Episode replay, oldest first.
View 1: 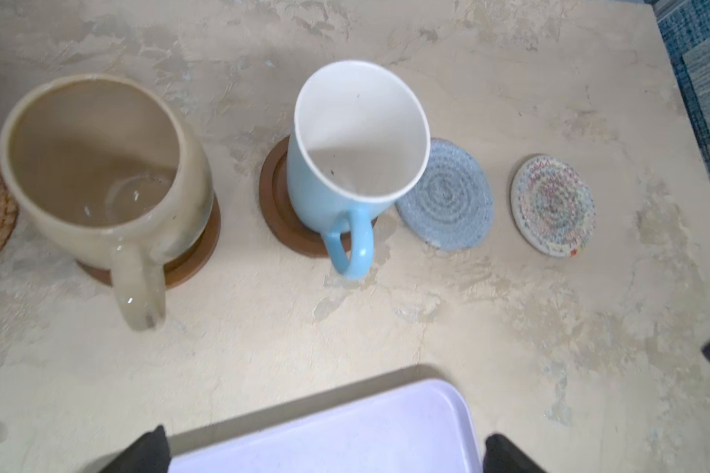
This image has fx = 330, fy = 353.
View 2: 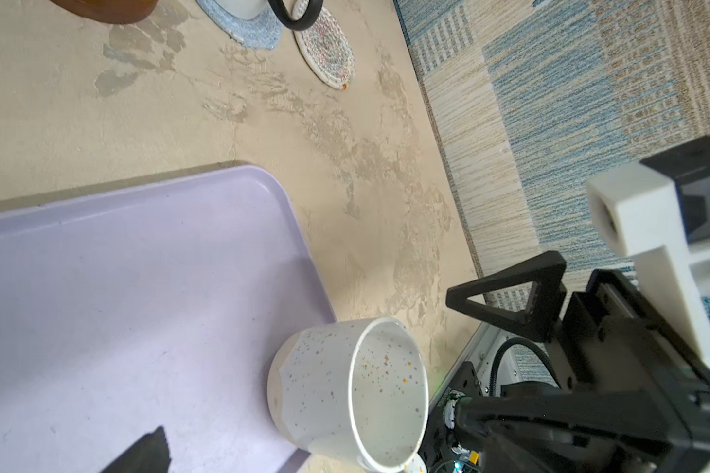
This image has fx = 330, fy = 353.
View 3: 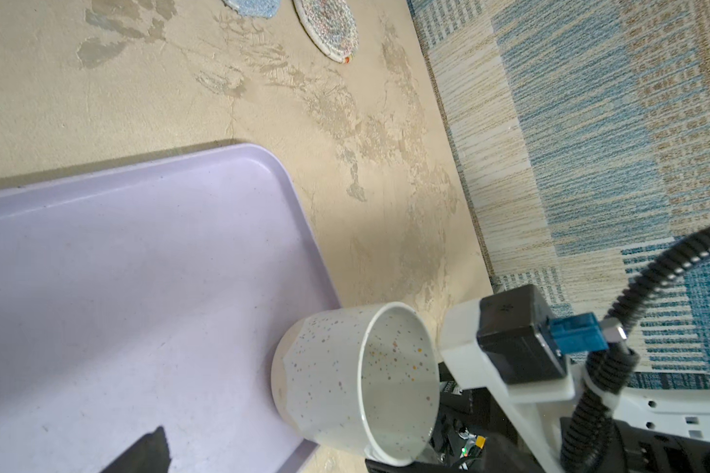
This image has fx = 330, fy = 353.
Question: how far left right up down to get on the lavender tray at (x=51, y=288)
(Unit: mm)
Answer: Left 137 mm, up 4 mm.

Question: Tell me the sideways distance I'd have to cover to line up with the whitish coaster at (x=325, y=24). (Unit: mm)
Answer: Right 8 mm.

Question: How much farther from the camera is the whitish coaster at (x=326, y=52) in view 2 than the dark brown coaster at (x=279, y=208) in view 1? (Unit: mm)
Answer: 121 mm.

